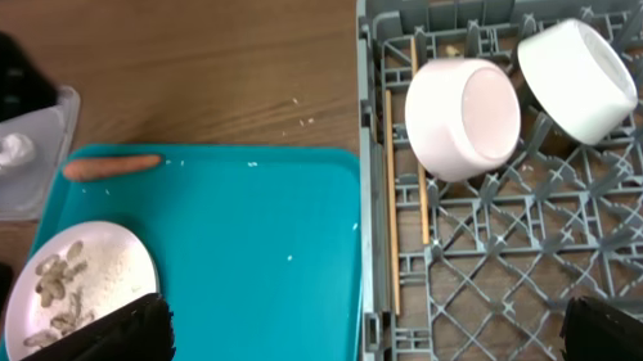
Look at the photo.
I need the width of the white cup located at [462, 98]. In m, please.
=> 0.108 m
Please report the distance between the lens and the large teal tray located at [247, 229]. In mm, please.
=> 476 mm
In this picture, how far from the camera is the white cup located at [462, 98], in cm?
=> 34.5 cm
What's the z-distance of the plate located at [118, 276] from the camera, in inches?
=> 18.8 in
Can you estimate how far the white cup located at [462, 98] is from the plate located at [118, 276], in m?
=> 0.429 m
